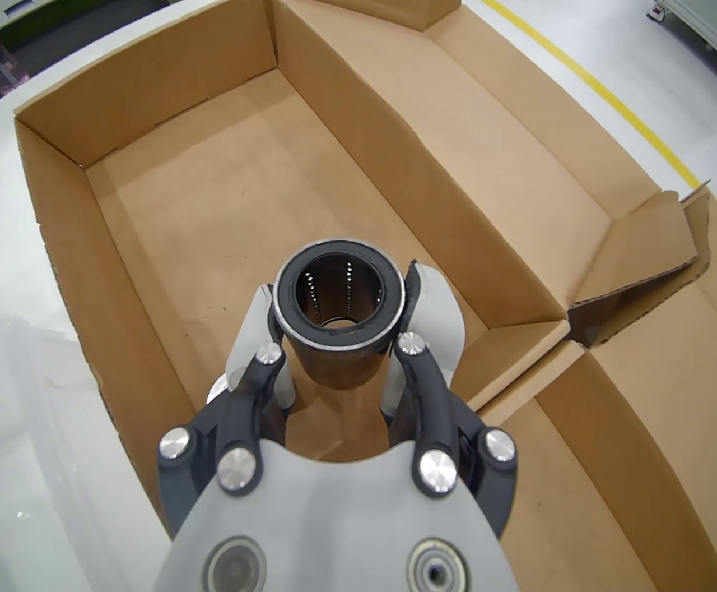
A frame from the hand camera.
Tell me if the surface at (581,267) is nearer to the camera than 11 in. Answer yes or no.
yes

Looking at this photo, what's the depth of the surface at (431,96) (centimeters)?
19.0 cm

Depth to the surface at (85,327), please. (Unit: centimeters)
13.1 cm

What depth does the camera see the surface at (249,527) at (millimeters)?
48 mm

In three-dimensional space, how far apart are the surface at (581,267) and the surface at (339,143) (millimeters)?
199 mm

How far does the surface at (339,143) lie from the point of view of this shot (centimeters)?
22.8 cm

